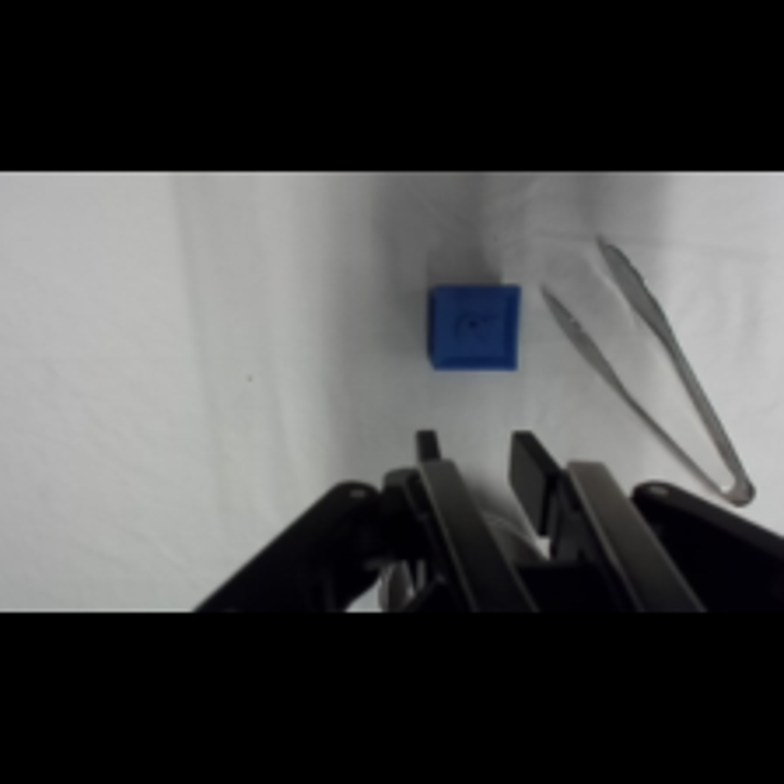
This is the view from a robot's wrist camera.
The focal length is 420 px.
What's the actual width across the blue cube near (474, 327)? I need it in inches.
Around 2.3 in
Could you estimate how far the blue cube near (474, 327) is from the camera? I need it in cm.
Around 28.2 cm
